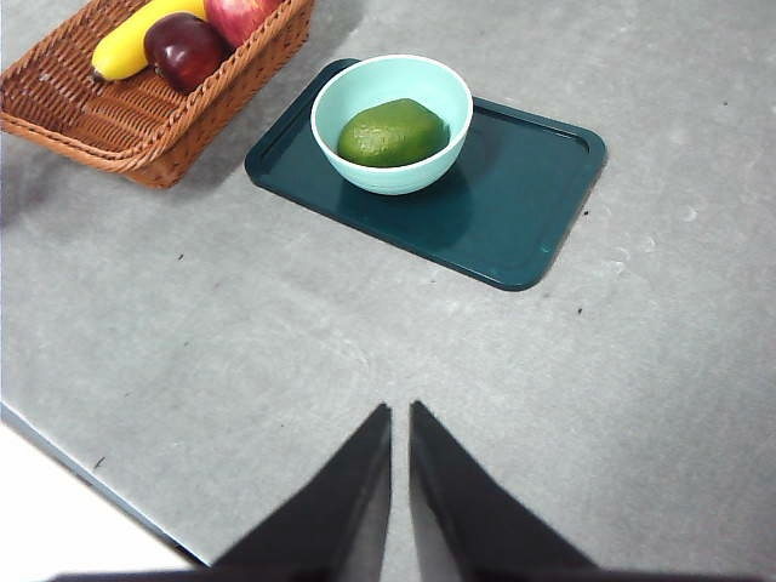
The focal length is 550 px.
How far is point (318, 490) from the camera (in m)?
0.09
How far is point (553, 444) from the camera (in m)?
0.33
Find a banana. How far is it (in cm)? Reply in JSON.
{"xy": [119, 53], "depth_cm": 49.5}
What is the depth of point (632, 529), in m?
0.30
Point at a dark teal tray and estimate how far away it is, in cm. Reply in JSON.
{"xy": [494, 218], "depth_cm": 41.7}
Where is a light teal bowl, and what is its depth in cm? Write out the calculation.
Pixel: (389, 78)
Endpoints: (317, 97), (460, 145)
Size in pixels = √((460 - 317)² + (145 - 97)²) = 151 px
Physical size ≈ 11.4 cm
Depth = focal length × physical size / size in pixels = 550 × 11.4 / 151 = 41.5 cm
